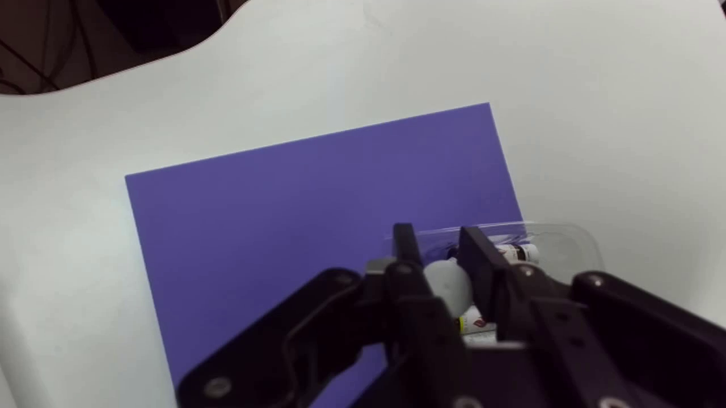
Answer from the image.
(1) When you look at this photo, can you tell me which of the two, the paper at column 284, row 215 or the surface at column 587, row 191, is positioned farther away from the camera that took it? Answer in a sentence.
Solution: Of the paper at column 284, row 215 and the surface at column 587, row 191, the more distant from the viewpoint is the surface at column 587, row 191.
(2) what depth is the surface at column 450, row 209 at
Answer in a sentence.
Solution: From the viewpoint of this photo, the surface at column 450, row 209 is 38.5 centimetres away.
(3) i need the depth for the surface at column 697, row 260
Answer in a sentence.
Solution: The camera sees the surface at column 697, row 260 at a depth of 44.0 centimetres.
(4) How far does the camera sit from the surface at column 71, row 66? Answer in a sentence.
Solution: The surface at column 71, row 66 is at a depth of 110.5 centimetres.
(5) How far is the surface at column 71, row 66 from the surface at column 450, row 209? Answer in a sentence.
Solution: The direct distance between the surface at column 71, row 66 and the surface at column 450, row 209 works out to 118.2 centimetres.
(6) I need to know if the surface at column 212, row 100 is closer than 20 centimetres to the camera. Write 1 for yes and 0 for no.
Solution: 0
